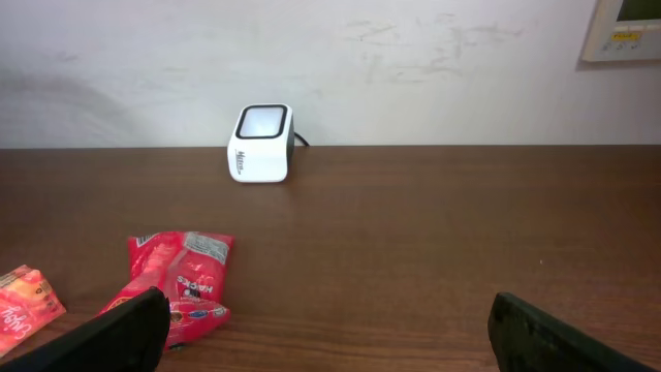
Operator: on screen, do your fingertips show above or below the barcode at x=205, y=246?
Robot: The fingertips appear below the barcode at x=205, y=246 in the picture.
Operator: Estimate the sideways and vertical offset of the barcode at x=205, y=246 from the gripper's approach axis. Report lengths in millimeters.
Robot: You'd move 124 mm left and 124 mm down.
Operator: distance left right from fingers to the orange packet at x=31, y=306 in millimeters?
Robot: It's 254 mm left.
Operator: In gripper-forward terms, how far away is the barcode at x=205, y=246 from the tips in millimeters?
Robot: Roughly 206 mm ahead of the tips.
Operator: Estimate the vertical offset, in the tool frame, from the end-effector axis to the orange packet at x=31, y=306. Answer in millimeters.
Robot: Go 141 mm down.
